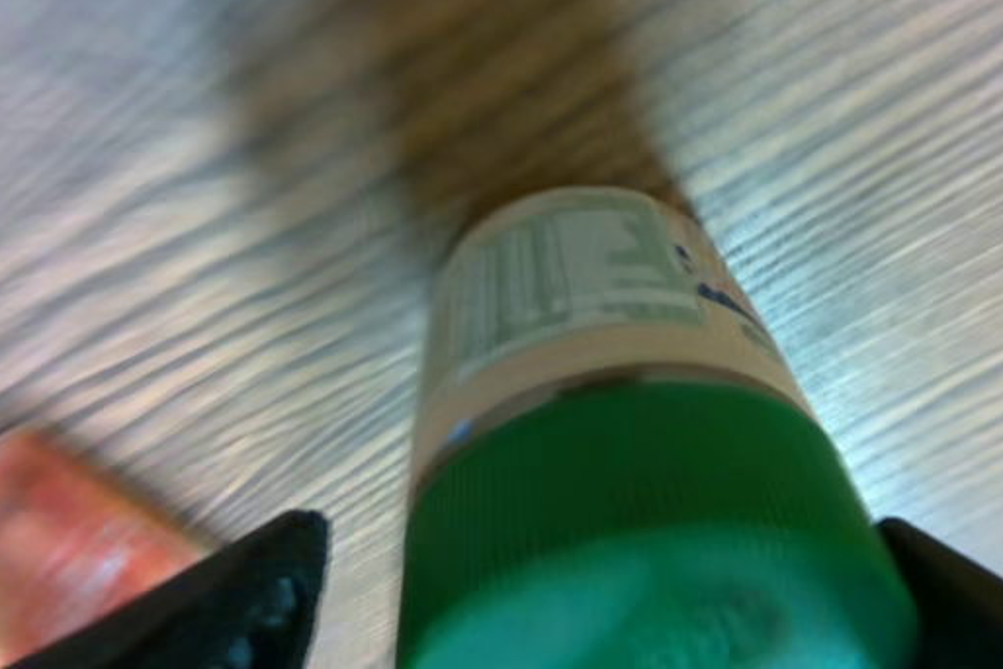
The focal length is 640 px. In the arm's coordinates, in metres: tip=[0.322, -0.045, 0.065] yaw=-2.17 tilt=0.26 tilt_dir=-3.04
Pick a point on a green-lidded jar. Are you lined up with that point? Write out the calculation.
Green-lidded jar: at (640, 535)
Spot straight below the gripper: (550, 293)
Gap right in the image ~ 0.002 m
Gap up in the image ~ 0.028 m, ignoring height (the point only appears below the landing spot because of the viewpoint)
Image right, in the arm's axes = (cos(yaw), sin(yaw)) = (cos(-2.17), sin(-2.17)) = (-0.564, -0.826)
Image up, in the arm's axes = (-sin(yaw), cos(yaw)) = (0.826, -0.564)
Move = gap right * image right + gap up * image up = 0.002 * (-0.564, -0.826) + 0.028 * (0.826, -0.564) = (0.022, -0.017) m
New position = tip + move = (0.322, -0.045) + (0.022, -0.017) = (0.344, -0.062) m
Distance to move = sqrt(0.022**2 + (-0.017)**2) = 0.028 m
Lined up (within 0.02 m)? 0.028 >= 0.02, so no
